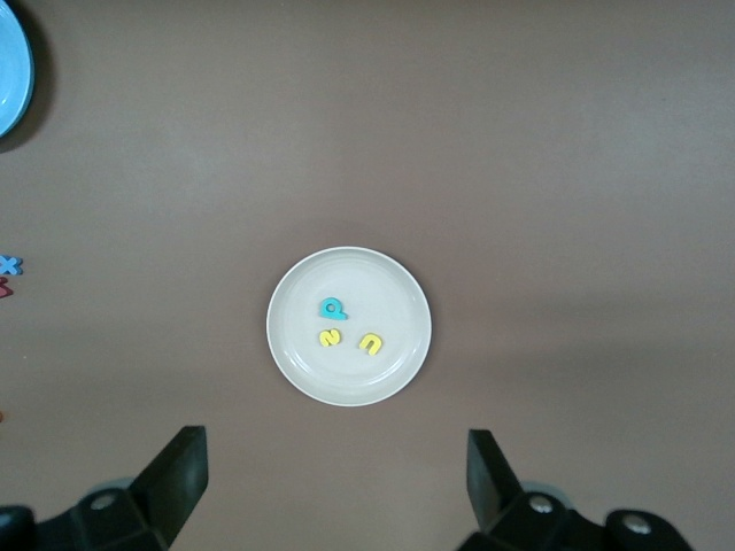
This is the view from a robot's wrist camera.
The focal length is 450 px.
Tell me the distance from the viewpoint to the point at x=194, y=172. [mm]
Roughly 540mm
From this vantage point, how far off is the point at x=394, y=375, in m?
Roughly 0.553m
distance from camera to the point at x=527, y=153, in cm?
Roughly 52.1cm
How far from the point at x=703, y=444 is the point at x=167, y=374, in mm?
Roughly 696mm
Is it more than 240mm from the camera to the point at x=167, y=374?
Yes
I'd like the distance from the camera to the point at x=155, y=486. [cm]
Roughly 11.4cm
